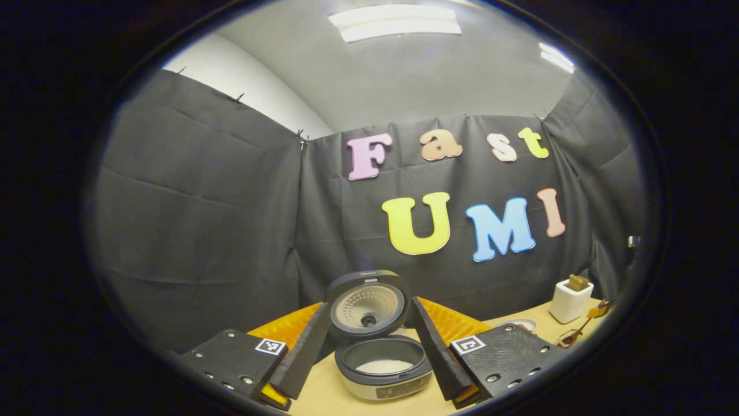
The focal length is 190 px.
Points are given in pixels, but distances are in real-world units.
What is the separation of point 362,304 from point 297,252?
2.394 ft

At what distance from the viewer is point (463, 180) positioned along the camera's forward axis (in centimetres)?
91.3

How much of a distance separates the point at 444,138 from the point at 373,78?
2271mm

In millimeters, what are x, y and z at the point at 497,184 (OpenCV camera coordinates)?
(722, -154, 854)

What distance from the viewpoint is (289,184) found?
1106mm

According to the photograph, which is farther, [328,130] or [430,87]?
[328,130]

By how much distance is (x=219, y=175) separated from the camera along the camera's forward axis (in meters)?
0.634

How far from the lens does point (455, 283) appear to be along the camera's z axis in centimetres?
76.9

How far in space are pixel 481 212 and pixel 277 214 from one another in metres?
1.113

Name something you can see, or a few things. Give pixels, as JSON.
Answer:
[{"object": "lid-up silver rice cooker", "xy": [378, 352]}]

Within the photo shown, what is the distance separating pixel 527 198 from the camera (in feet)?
2.561

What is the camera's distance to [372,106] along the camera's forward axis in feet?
9.569

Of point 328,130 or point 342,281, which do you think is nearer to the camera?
point 342,281

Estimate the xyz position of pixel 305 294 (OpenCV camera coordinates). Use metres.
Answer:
(-0.380, 0.567, 0.920)

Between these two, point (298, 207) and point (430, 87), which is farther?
point (430, 87)

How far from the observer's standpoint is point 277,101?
78.78 inches

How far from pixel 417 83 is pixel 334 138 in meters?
2.167

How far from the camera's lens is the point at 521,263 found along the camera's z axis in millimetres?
690
